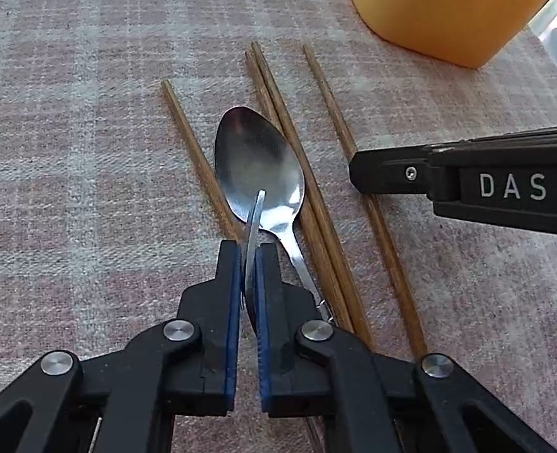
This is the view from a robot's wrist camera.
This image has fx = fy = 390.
What's the distance to pixel (7, 264) from the camera position? A rough figure will do.
About 5 in from the camera.
In the actual world, pixel (489, 37) is how far from the spoon @ (259, 166)? A rough figure will do.
Estimated: 8 in.
Tell me how far into the scene pixel (394, 2) sits, measured from the camera. A rough figure will do.
I'd say 8 in.
Along the viewing direction, how far away is the spoon @ (259, 166)? A rough figure will do.
That's 6 in.
Estimate the distance from the camera to pixel (249, 451). A rough figure will do.
I'd say 5 in.
how far away is pixel (489, 37) from the camera in this shot
A rough figure will do.
The depth is 8 in.
What's the distance to pixel (163, 35) from the camera position? A rough figure will do.
About 7 in.
How far is pixel (154, 307) from me, looking through this camera? A rough figure will do.
It's roughly 5 in from the lens.
